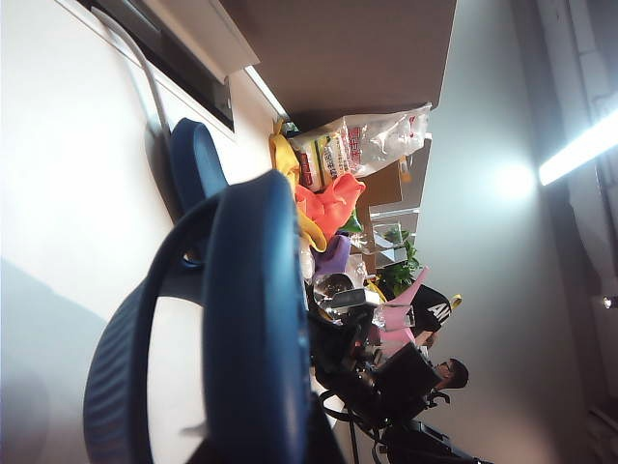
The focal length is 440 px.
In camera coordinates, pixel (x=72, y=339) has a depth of 0.29 meters.
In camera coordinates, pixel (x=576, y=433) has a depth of 4.16 meters.
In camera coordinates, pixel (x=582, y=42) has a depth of 3.45 meters.
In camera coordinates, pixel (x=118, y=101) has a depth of 0.38 meters.
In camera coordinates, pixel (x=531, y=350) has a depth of 4.17 meters.
